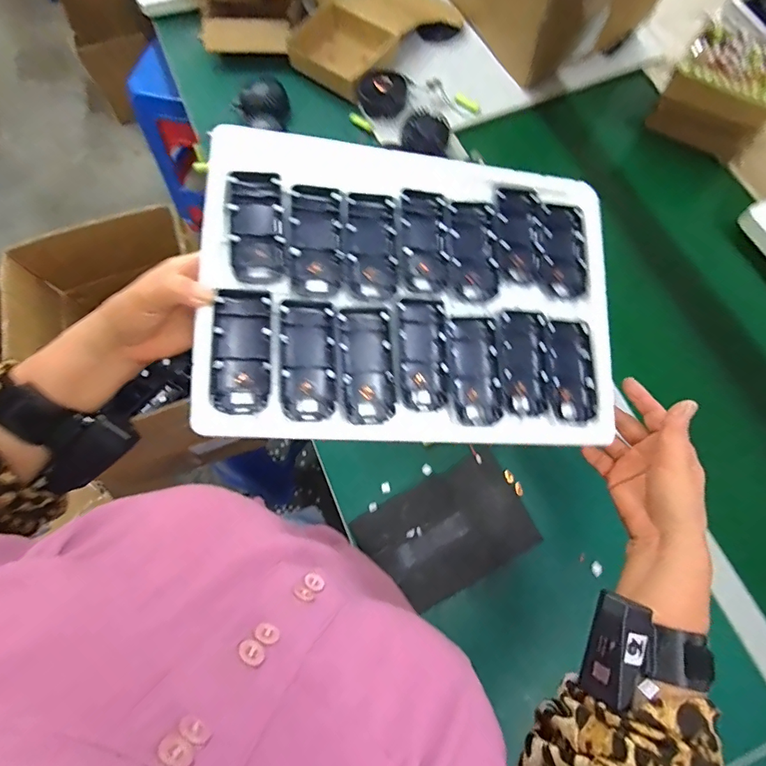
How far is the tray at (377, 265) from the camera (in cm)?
37.5
